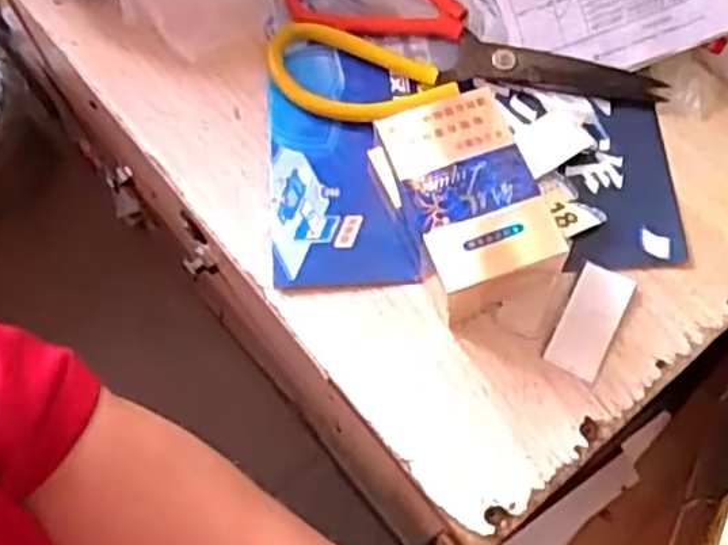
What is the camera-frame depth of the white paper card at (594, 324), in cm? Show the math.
Edges: (613, 271), (567, 374)
Actual size across the view ≈ 5.1 cm
Apparent size = sqrt((613 - 567)^2 + (374 - 271)^2) = 113 px
Focal length ≈ 820 px
Depth = focal length * actual size / apparent size = 820 * 5.1 / 113 = 37.0 cm
